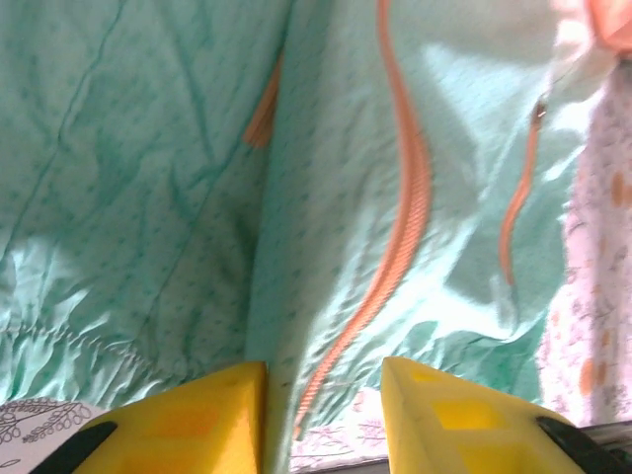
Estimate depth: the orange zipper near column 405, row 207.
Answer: 13.3 centimeters
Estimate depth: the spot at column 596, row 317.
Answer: 40.1 centimeters
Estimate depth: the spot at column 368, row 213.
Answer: 12.4 centimeters
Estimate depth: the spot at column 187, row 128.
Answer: 14.3 centimeters
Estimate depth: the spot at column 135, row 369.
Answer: 14.3 centimeters
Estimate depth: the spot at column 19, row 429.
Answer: 12.6 centimeters
